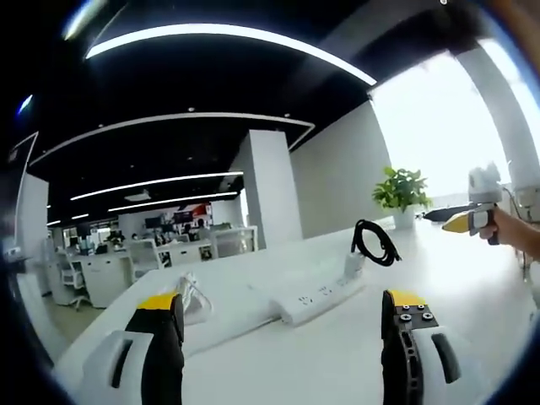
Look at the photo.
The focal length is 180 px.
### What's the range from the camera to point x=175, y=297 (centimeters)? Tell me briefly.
It's 9.2cm away.

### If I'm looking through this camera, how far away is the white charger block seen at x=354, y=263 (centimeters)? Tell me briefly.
The depth is 32.1cm.

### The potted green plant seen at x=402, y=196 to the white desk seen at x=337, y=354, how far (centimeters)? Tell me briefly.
Roughly 87.5cm in a straight line.

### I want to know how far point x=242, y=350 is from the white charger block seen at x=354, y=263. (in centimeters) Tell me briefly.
My estimate is 25.7cm.

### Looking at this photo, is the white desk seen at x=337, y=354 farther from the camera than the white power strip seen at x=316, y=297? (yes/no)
no

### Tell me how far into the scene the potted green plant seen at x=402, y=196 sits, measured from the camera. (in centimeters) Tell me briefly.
I'd estimate 76.0cm.

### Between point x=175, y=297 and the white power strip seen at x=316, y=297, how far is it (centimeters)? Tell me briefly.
I get 25.0cm.

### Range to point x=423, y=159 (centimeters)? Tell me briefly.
Somewhere near 159.7cm.

